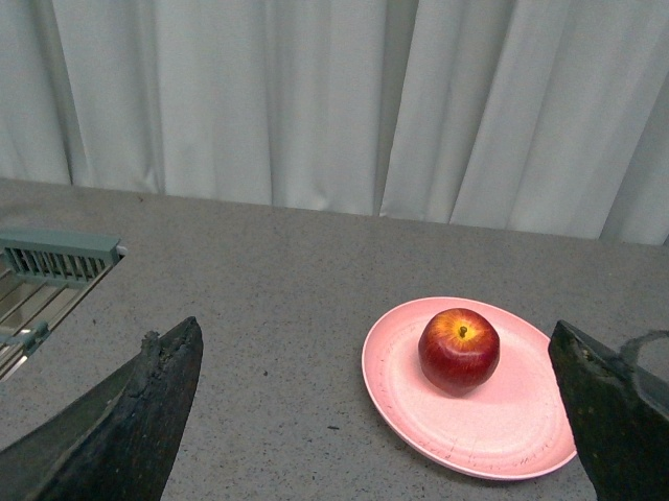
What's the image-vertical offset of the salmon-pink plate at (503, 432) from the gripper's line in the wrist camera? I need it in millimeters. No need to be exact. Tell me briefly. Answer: Target offset 276 millimeters down.
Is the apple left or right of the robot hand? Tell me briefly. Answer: Right, that's it.
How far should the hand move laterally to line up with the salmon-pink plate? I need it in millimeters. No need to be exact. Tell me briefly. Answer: 152 millimeters to the right, roughly.
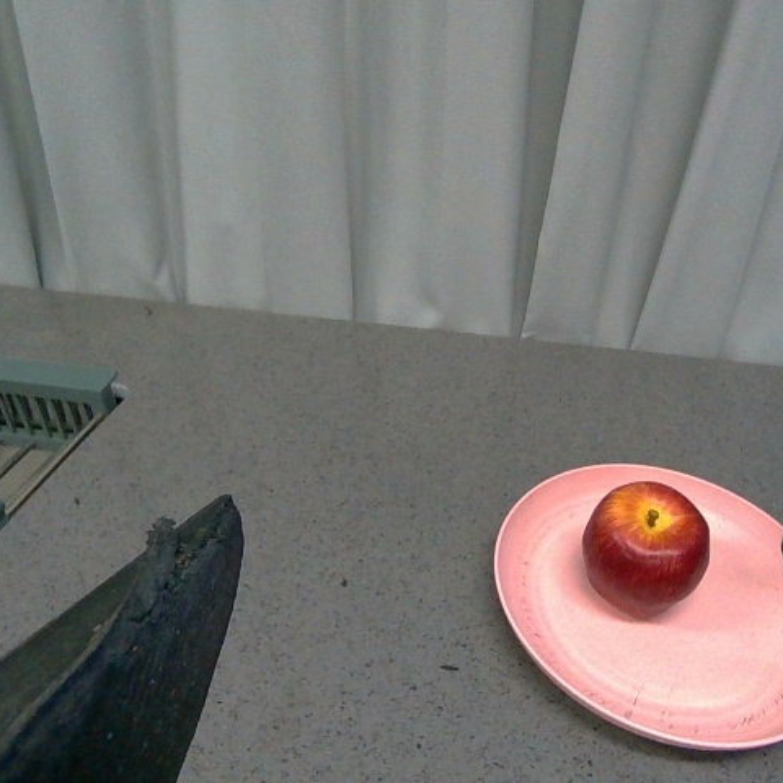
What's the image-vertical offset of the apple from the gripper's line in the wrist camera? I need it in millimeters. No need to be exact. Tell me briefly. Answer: Target offset 204 millimeters down.
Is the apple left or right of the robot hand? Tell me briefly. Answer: Right, that's it.
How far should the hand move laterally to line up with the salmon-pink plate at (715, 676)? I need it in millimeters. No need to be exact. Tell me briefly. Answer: 154 millimeters to the right, roughly.
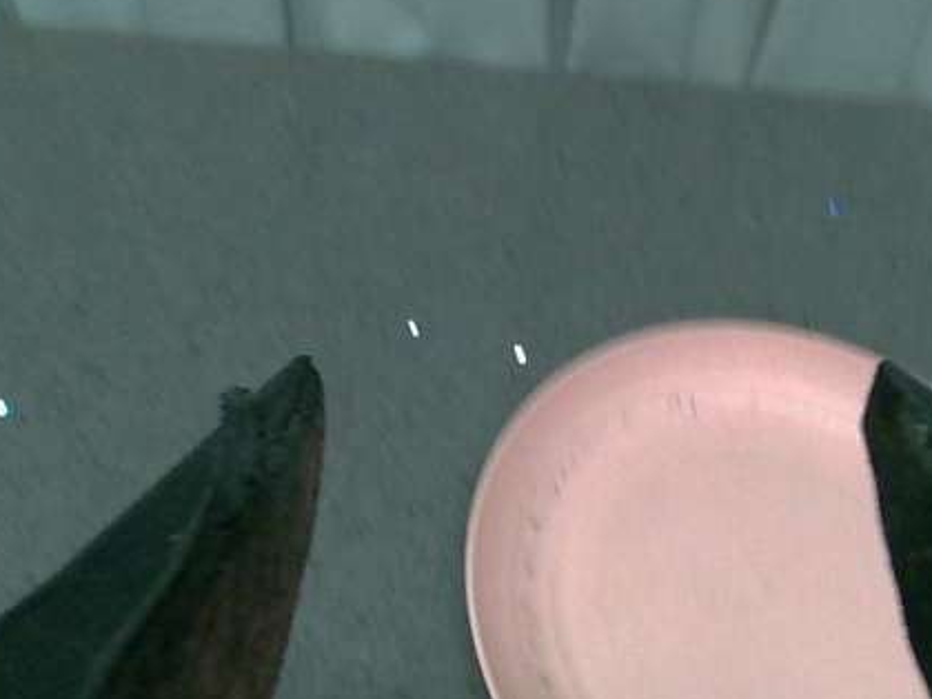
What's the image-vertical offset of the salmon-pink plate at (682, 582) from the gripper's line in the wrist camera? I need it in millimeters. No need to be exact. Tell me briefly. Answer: Target offset 215 millimeters down.
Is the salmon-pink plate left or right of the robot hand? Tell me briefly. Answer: Right, that's it.
